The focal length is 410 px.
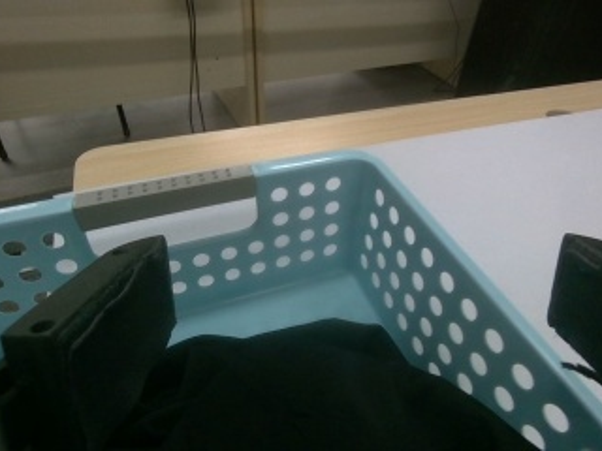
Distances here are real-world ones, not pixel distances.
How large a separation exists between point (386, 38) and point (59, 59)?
3.640 feet

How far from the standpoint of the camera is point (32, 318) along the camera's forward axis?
2.45 inches

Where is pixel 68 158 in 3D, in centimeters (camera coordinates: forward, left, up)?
(147.7, 82.8, 23.9)

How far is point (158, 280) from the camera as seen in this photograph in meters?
0.087

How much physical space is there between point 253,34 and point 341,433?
1381mm

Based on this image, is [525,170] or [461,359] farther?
[525,170]

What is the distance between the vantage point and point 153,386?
0.622ft

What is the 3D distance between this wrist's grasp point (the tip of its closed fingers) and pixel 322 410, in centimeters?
7.9

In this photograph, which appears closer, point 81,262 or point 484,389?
point 484,389

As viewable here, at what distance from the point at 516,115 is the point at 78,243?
49.1 centimetres

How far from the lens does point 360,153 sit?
211mm

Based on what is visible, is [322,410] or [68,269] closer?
[322,410]

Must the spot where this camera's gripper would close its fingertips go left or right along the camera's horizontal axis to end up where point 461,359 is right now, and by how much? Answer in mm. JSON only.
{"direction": "right", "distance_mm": 52}

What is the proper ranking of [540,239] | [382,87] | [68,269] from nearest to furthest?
[68,269] → [540,239] → [382,87]

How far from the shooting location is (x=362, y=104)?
1835mm

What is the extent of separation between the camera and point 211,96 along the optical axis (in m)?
1.815

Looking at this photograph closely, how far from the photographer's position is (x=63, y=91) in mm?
1206

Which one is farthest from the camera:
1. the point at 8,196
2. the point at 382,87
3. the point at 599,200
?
the point at 382,87

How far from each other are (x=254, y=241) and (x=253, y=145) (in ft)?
0.673

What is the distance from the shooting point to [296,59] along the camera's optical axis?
1.459 m

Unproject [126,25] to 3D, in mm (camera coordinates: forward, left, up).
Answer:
(1161, 491, 567)

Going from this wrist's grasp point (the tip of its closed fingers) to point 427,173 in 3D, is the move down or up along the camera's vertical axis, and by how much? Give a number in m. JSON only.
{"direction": "up", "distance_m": 0.051}

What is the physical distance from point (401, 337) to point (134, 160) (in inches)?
11.40

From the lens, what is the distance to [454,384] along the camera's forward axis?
0.174m

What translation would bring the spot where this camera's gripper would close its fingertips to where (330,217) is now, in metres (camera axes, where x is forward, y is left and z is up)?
(0.114, -0.001, 0.011)

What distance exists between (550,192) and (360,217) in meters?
0.210

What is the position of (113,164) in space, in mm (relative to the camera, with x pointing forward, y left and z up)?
(374, 169, 56)
